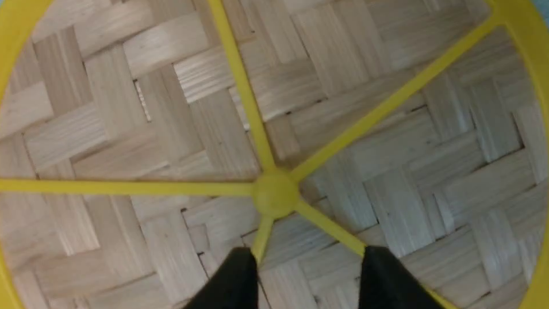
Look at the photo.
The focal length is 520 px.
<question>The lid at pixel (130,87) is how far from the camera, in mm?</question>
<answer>Estimated at 165 millimeters.</answer>
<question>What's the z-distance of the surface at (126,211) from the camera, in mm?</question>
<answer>Roughly 165 millimeters.</answer>
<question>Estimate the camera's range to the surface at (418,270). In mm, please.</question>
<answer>The surface at (418,270) sits about 165 millimeters away.</answer>
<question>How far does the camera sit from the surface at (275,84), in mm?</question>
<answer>Depth: 160 millimeters.</answer>
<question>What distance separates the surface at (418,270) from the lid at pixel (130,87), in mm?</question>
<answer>Around 108 millimeters, point to point.</answer>
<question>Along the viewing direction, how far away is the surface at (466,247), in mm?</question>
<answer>Close to 168 millimeters.</answer>
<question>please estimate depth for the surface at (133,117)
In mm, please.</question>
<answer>I'd say 164 millimeters.</answer>
